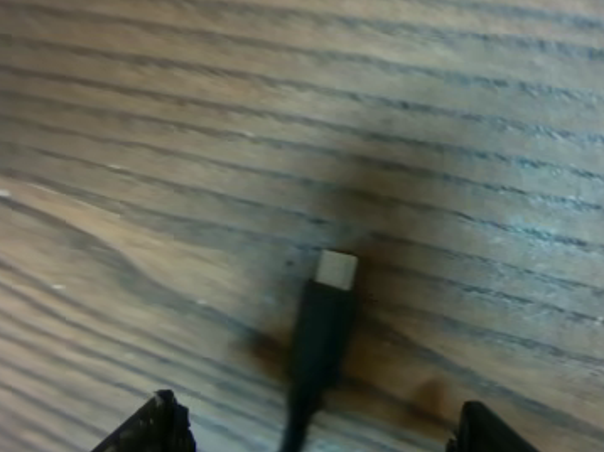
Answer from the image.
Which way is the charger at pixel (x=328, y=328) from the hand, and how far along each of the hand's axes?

1 mm to the left, 2 mm up and 27 mm forward.

